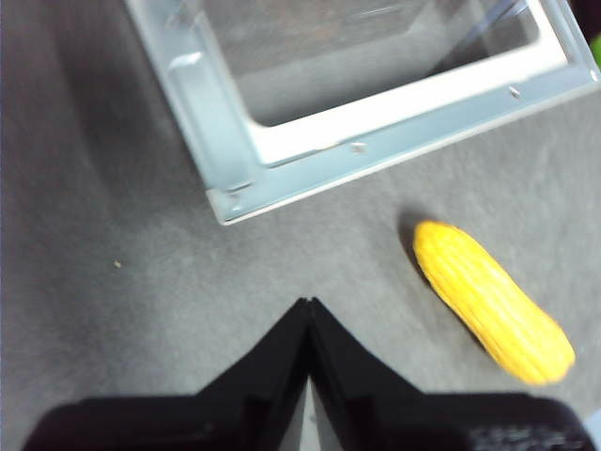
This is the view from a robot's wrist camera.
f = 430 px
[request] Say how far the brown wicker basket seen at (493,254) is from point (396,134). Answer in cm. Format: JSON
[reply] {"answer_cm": null}
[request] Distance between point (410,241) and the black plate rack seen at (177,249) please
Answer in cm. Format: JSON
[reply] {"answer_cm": null}
